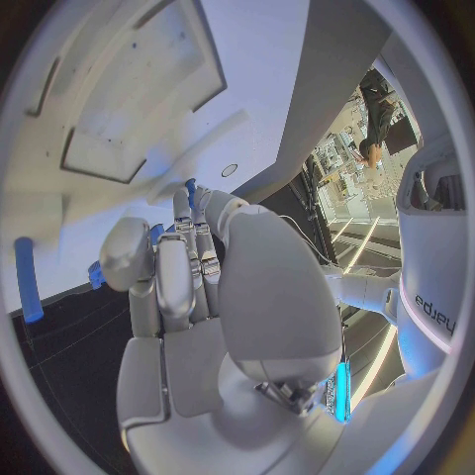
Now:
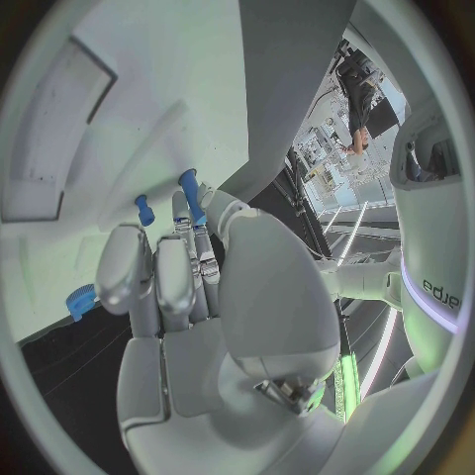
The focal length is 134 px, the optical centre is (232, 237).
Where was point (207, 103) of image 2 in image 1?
[258, 116]
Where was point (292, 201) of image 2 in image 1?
[305, 205]
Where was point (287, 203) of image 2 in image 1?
[300, 206]
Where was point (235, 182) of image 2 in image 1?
[257, 181]
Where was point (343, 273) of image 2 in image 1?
[347, 281]
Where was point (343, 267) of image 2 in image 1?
[348, 275]
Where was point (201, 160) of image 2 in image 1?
[241, 159]
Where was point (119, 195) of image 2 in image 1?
[173, 176]
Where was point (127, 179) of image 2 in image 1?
[185, 164]
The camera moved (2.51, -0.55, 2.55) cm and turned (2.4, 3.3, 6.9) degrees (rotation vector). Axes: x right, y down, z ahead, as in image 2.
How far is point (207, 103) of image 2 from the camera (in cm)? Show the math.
In image 1: (258, 116)
Lens distortion: too large to triangulate
Depth by eye ~ 7.6 cm
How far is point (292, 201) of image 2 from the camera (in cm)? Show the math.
In image 1: (305, 205)
Lens distortion: too large to triangulate
Depth by eye ~ 66.1 cm
